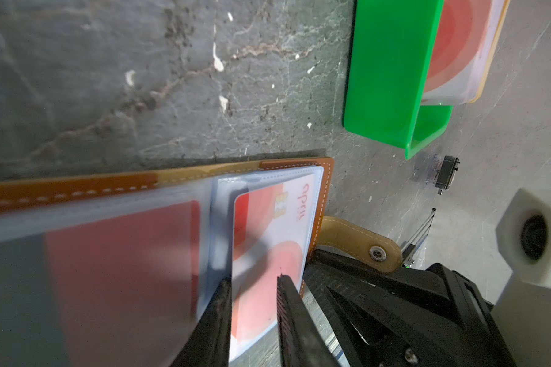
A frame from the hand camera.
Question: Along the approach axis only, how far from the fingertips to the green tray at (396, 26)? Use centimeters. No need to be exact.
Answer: 5cm

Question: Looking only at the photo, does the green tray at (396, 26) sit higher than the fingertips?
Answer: yes

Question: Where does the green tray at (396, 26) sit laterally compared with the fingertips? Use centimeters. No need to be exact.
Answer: 7cm to the right

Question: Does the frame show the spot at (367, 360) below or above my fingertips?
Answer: below

